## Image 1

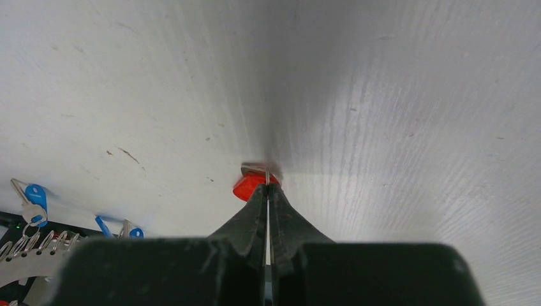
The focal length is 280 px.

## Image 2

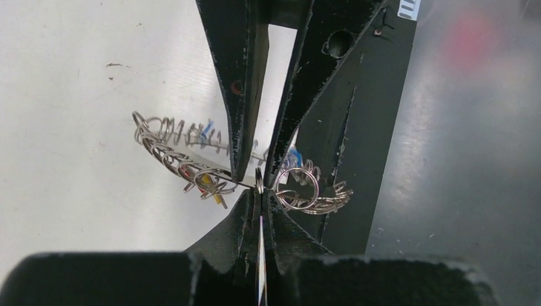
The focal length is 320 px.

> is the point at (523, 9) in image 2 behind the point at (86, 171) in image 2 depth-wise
Yes.
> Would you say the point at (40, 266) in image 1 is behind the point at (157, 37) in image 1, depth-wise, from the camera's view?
Yes.
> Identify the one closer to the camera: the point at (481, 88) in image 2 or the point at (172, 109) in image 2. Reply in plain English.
Looking at the point at (481, 88) in image 2 and the point at (172, 109) in image 2, the camera sits closer to the point at (172, 109) in image 2.
